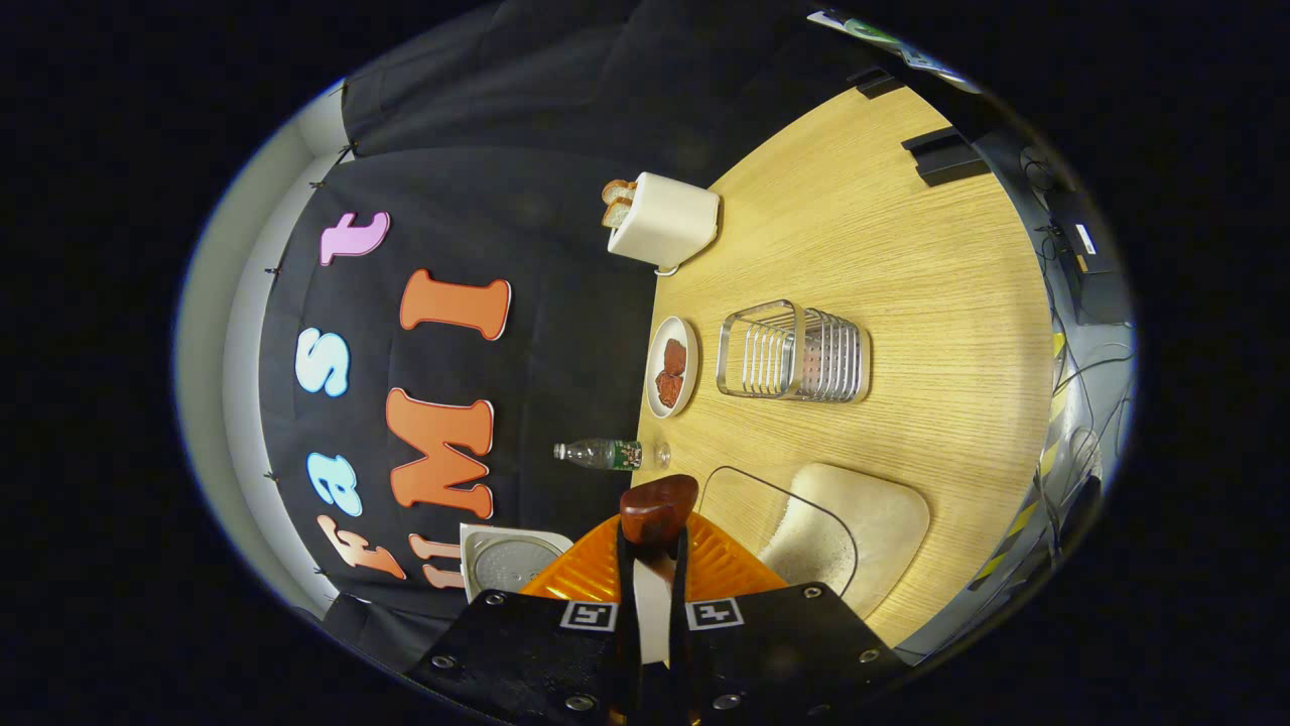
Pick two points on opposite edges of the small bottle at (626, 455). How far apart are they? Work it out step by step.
Actual size ~ 21.7 cm
Edge pixels: (554, 450), (669, 458)
Apparent size = sqrt((669 - 554)**2 + (458 - 450)**2) = 115 px
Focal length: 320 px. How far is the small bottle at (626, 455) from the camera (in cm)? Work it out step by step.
Depth = focal length * actual size / apparent size = 320 * 21.7 / 115 = 60.4 cm
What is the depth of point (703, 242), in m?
0.501
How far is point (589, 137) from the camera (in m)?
0.644
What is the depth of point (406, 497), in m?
0.631
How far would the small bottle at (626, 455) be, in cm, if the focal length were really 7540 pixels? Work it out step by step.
Depth = focal length * actual size / apparent size = 7540 * 21.7 / 115 = 1422.8 cm
